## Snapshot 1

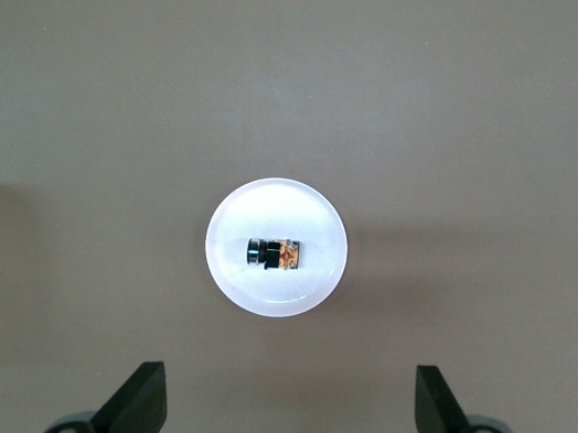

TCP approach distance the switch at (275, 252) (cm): 38.3
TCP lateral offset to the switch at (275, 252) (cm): 4.6 to the left
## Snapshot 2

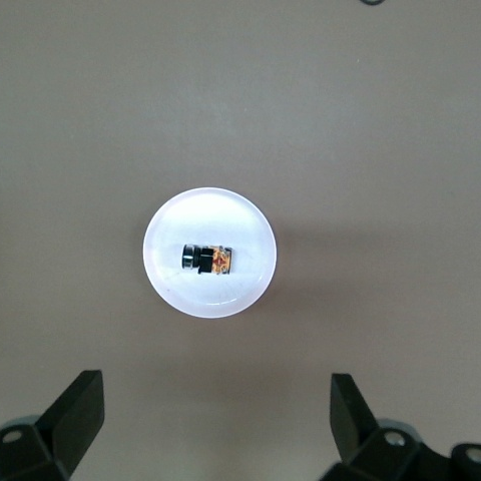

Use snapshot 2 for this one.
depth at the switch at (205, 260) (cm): 52.8
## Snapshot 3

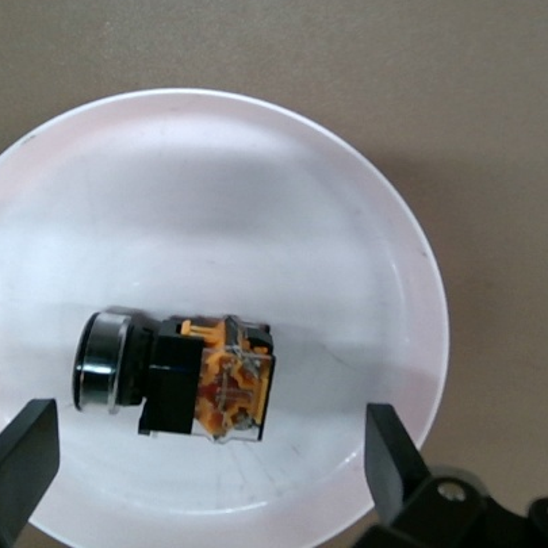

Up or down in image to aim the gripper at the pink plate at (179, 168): up
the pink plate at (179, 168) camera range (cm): 18.6
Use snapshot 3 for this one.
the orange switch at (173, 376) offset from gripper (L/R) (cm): 1.5 to the left
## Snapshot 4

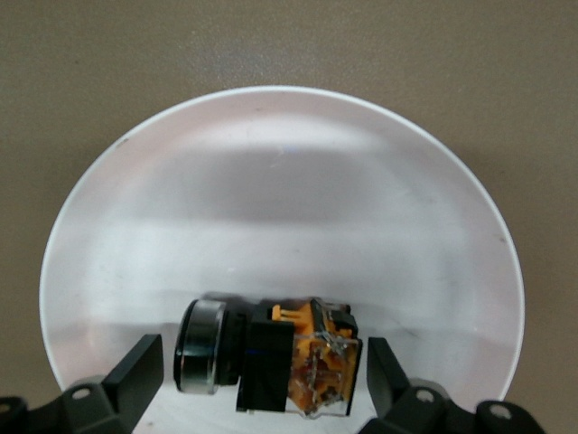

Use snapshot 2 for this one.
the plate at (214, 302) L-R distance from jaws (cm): 3.1 to the left
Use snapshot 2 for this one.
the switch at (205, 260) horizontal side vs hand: left
